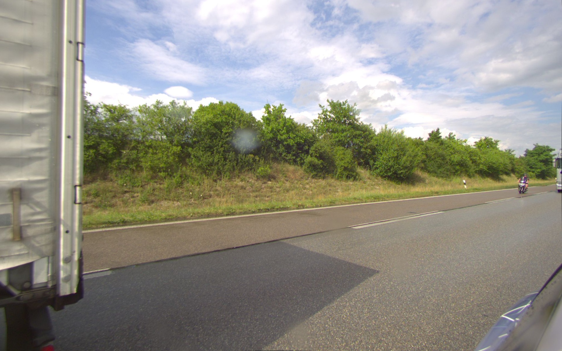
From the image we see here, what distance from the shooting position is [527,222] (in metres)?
8.87

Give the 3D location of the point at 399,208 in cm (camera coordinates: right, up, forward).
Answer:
(511, -147, 1220)

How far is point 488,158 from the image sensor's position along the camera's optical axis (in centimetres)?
5101

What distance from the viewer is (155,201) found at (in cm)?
1414

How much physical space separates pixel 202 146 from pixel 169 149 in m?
2.58

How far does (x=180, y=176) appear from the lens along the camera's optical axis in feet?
54.6

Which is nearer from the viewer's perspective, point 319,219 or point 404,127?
point 319,219

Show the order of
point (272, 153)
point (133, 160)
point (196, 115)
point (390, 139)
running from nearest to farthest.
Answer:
point (133, 160) < point (196, 115) < point (272, 153) < point (390, 139)

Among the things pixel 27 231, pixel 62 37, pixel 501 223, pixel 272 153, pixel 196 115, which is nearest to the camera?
pixel 62 37

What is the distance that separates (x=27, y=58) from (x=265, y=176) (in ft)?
62.2

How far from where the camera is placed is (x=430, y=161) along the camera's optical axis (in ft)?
125

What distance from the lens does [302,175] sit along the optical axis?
2259cm

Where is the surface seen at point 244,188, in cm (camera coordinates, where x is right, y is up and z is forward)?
(-204, -100, 1803)

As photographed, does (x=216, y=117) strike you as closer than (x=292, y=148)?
Yes

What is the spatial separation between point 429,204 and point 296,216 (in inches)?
310

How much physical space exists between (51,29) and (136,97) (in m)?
0.45

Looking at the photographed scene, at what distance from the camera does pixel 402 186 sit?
28951 mm

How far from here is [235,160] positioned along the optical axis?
66.5 feet

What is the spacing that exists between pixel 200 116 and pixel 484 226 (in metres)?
17.7

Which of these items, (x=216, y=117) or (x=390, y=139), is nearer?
(x=216, y=117)

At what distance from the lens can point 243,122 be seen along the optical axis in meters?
20.1

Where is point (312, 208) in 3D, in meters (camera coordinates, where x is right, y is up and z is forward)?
(1.40, -1.42, 11.68)

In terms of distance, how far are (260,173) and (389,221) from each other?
39.7 ft
